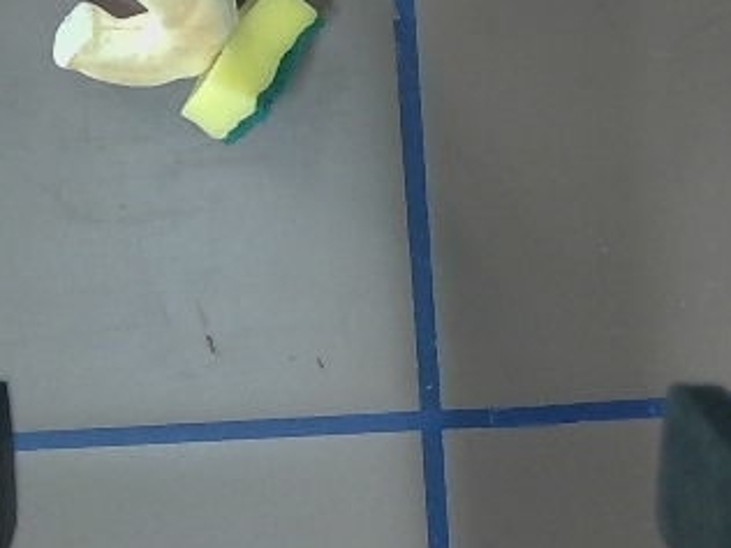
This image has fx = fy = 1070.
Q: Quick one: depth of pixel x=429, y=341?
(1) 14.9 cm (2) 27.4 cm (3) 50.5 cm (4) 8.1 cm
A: 3
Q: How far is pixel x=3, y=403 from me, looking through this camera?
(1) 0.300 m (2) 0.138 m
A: 2
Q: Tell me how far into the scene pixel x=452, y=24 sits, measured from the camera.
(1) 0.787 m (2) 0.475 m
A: 2
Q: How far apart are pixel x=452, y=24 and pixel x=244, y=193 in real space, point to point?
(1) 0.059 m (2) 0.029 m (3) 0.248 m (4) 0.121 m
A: 4
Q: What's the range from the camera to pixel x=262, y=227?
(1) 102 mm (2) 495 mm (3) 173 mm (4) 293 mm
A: 2
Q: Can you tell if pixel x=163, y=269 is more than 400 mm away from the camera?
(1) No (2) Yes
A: 2
